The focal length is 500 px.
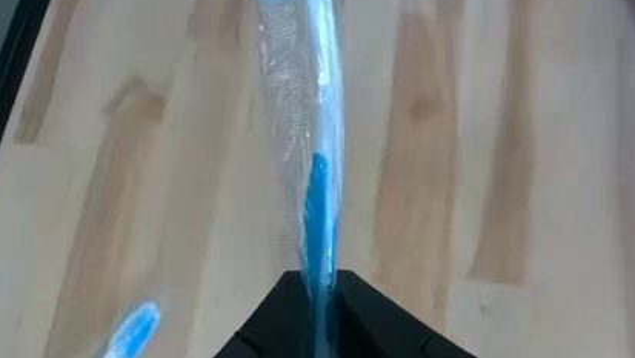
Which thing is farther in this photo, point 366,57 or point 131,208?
point 366,57

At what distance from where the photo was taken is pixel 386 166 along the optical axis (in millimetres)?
293

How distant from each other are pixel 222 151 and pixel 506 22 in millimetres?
195

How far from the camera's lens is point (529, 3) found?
13.15 inches

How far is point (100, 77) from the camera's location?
30.4 cm

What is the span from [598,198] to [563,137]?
0.040 metres

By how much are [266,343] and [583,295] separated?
25.4 cm

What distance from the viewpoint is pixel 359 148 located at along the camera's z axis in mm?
296

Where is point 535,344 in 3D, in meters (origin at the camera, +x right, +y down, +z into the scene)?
(0.113, 0.087, 0.263)

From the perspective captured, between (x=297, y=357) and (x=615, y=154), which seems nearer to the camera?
(x=297, y=357)

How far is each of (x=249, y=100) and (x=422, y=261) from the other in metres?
0.137

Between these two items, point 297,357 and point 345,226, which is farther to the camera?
point 345,226

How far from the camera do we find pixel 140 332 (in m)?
0.254

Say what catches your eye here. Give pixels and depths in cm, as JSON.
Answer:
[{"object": "blue-and-white toothbrush", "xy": [294, 79], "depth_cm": 11.1}]

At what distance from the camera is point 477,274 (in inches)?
10.79

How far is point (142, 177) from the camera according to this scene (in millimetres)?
284

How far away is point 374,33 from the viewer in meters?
0.323

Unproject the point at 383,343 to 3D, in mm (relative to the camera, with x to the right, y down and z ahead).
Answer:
(9, 24, 72)
